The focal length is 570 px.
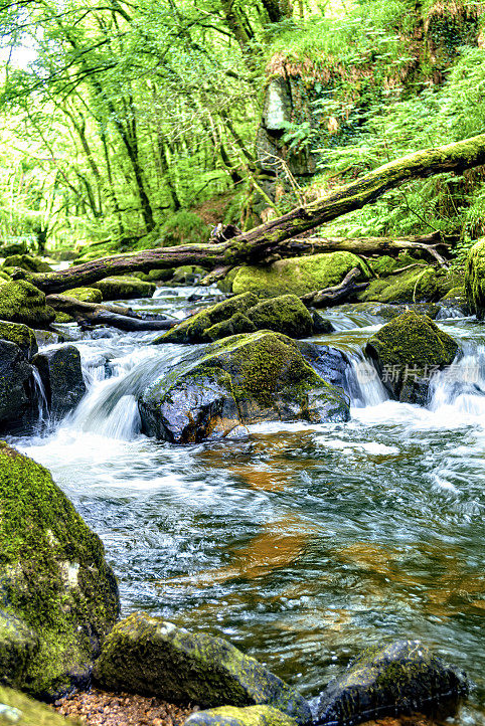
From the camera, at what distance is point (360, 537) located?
11.7ft

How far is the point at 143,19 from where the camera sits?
54.5ft

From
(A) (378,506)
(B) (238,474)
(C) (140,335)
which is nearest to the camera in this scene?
(A) (378,506)

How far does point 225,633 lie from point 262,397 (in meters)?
4.03

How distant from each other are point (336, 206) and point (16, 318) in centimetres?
598

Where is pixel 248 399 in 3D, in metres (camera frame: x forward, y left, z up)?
(6.39, -0.06, -0.42)

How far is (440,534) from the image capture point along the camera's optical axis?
11.8ft

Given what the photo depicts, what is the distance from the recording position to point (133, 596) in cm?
292

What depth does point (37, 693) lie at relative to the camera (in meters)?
1.90

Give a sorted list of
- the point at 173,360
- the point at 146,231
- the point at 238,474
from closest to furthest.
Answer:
the point at 238,474 < the point at 173,360 < the point at 146,231

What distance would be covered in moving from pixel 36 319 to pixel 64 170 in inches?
938

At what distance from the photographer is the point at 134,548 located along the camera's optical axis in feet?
11.8

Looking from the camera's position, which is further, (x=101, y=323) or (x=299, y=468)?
(x=101, y=323)

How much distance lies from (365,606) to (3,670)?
64.5 inches

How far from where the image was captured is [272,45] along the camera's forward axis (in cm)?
1766

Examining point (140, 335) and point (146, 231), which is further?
point (146, 231)

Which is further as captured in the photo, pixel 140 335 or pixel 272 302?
pixel 140 335

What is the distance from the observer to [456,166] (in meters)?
10.1

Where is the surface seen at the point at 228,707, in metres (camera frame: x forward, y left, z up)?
(1.69, 0.04, -1.04)

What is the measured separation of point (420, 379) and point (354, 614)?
16.8 ft

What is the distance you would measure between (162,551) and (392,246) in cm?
995

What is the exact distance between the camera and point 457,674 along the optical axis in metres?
2.09

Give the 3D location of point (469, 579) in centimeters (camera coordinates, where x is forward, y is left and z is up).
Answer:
(294, -119, -114)
